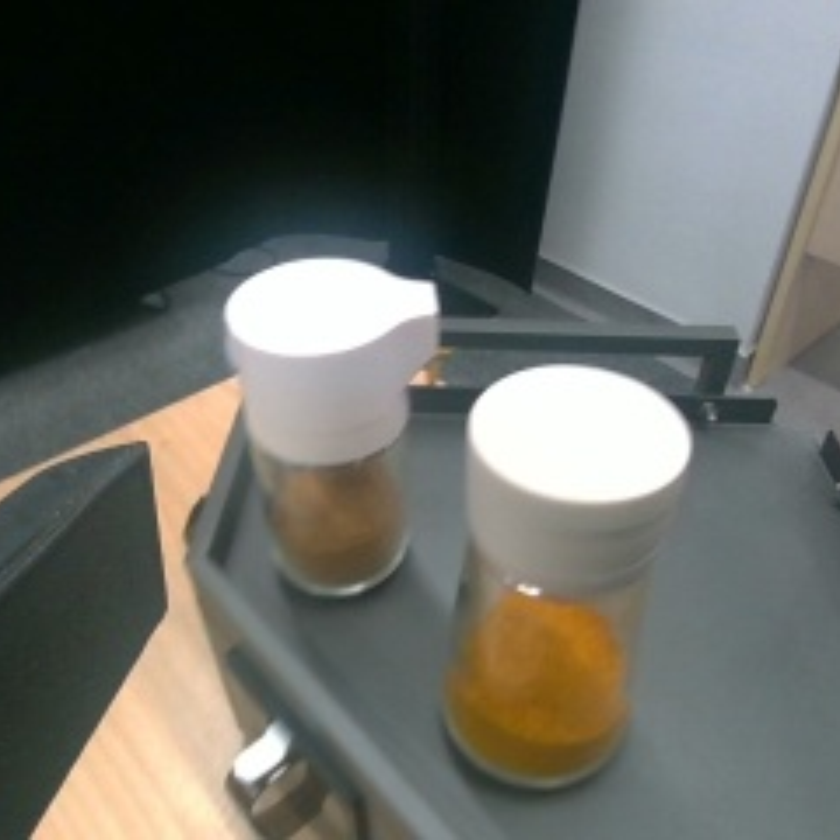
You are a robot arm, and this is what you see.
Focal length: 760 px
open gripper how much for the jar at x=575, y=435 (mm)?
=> 48 millimetres
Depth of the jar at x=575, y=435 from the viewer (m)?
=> 0.187 metres
